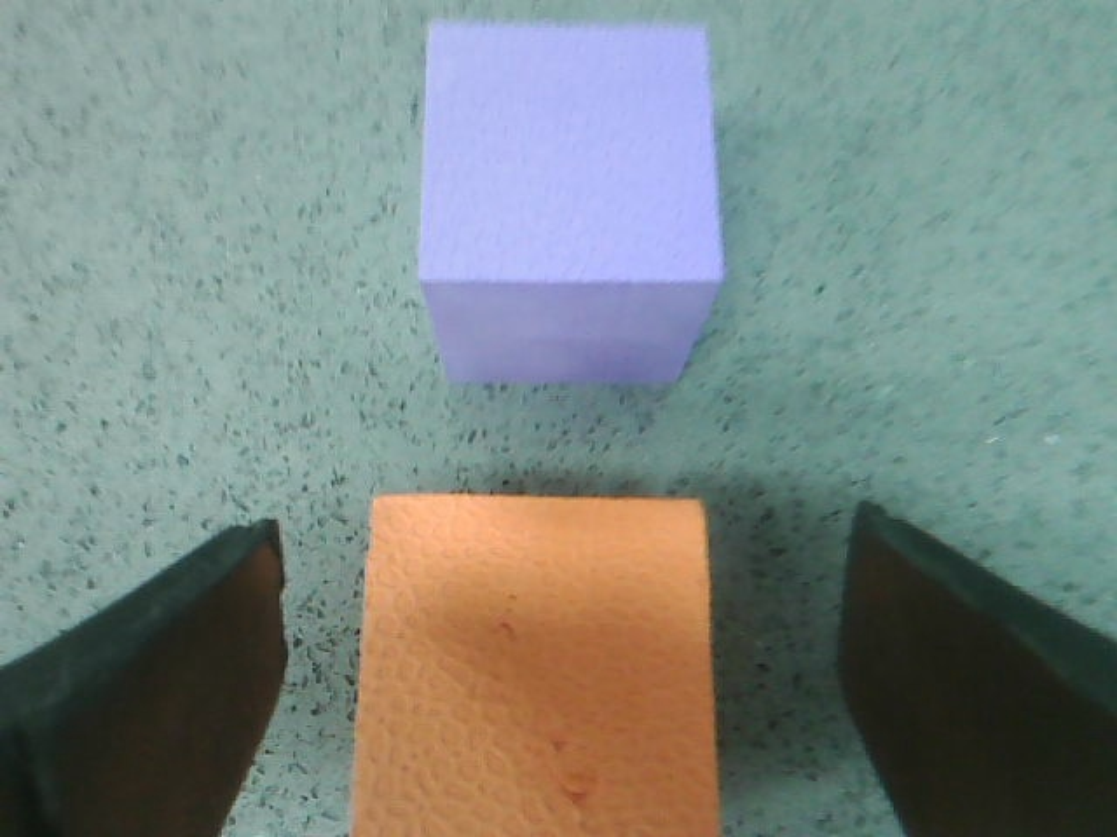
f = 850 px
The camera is 21.2 cm above the table.
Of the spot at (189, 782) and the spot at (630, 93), the spot at (630, 93) is lower.
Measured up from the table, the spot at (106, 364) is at 0.0 cm.
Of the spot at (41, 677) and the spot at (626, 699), the spot at (626, 699) is lower.
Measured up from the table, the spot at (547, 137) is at 6.1 cm.
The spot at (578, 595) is 6.1 cm above the table.
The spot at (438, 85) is 6.1 cm above the table.
